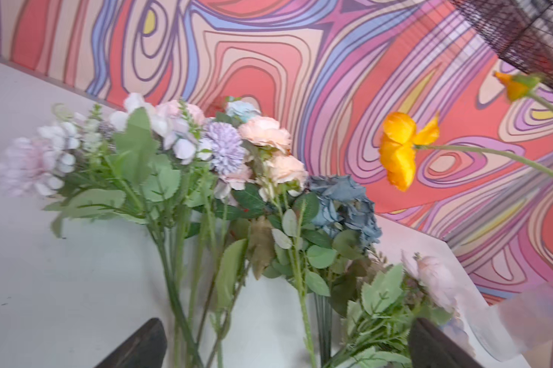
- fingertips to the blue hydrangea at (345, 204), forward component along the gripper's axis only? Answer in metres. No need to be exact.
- 0.27 m
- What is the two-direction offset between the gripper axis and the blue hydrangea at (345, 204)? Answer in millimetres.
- 95 mm right, 103 mm down
